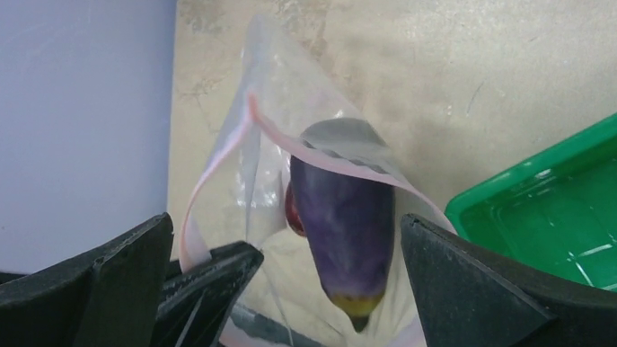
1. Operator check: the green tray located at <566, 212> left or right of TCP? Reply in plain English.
The lateral correction needed for the green tray located at <566, 212> is to the right.
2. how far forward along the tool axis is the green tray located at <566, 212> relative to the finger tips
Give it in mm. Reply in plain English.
Counting only the direction the gripper points, the green tray located at <566, 212> is ahead of the jaw tips by 84 millimetres.
